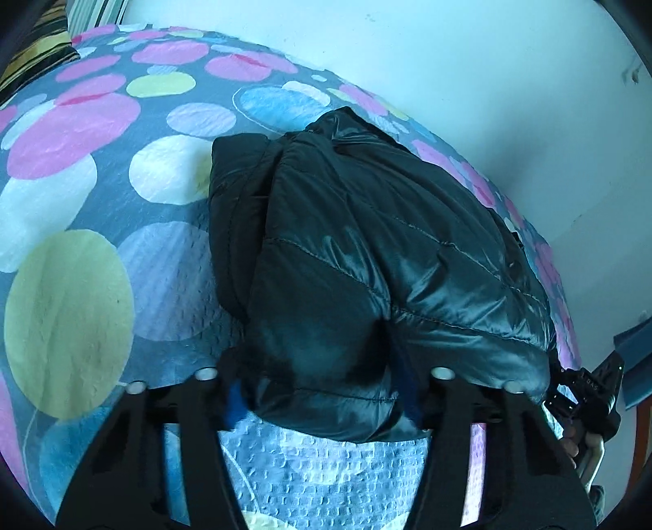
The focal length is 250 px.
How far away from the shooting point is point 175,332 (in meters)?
0.109

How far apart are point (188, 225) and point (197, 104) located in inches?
7.34

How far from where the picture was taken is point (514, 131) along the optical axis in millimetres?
526

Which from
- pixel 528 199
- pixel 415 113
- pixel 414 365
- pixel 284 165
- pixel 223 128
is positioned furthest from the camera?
pixel 528 199

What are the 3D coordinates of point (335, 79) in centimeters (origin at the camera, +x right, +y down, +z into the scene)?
(1.9, -42.8, 47.3)

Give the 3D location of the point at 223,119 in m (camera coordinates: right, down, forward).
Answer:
(-0.112, -0.154, 0.222)

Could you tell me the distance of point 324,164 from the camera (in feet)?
0.512

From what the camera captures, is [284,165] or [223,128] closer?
[284,165]

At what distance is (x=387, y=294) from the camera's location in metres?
0.126

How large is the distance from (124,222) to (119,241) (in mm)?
14

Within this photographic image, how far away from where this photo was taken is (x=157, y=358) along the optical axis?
0.317 ft

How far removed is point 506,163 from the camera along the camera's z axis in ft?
2.021

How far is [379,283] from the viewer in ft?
0.410

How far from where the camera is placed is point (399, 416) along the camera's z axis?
4.04 inches

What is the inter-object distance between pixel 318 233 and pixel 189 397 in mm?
90

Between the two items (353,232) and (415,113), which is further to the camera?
(415,113)

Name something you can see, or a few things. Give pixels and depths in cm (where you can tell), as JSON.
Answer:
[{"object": "spotted cover", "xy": [82, 245]}, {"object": "black puffer jacket", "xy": [366, 261], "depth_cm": 12.5}, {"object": "striped pillow", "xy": [37, 57]}, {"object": "white wall", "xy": [488, 82], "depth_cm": 44.1}]

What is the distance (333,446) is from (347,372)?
0.055 metres
